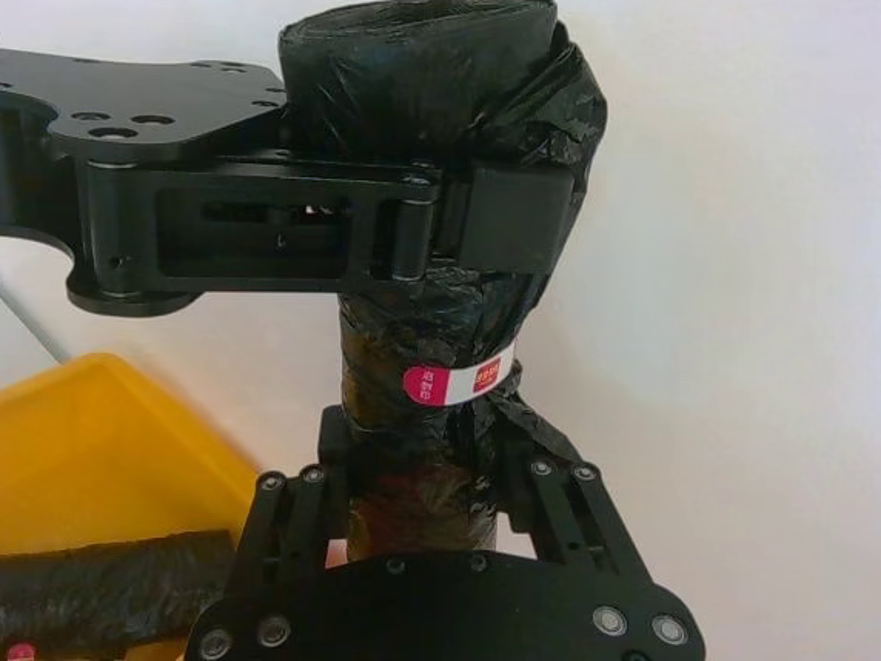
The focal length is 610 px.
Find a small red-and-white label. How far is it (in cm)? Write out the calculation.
Pixel: (430, 384)
Edges: (407, 392), (510, 366)
Span in the image = √((510 - 407)² + (392 - 366)²) = 106 px
True span ≈ 2.6 cm
Depth = focal length · true span / span in the image = 610 · 2.6 / 106 = 15.0 cm
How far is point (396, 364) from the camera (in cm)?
13.8
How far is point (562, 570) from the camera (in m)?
0.107
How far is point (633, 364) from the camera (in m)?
0.202
